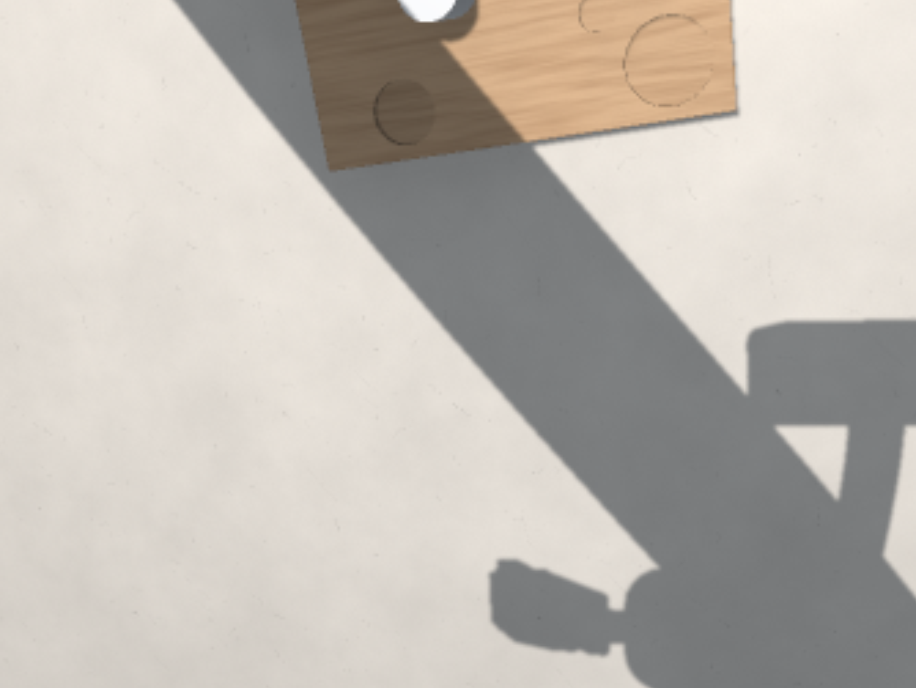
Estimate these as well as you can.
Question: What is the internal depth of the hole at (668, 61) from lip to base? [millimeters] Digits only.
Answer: 3

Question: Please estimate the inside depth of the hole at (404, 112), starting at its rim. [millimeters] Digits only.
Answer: 5

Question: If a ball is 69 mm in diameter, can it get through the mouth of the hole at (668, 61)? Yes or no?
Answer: No.

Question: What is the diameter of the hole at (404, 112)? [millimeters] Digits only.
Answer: 27

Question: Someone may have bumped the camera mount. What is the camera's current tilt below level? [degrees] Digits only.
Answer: 68

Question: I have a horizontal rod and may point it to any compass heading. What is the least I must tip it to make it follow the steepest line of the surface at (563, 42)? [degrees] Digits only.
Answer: 0

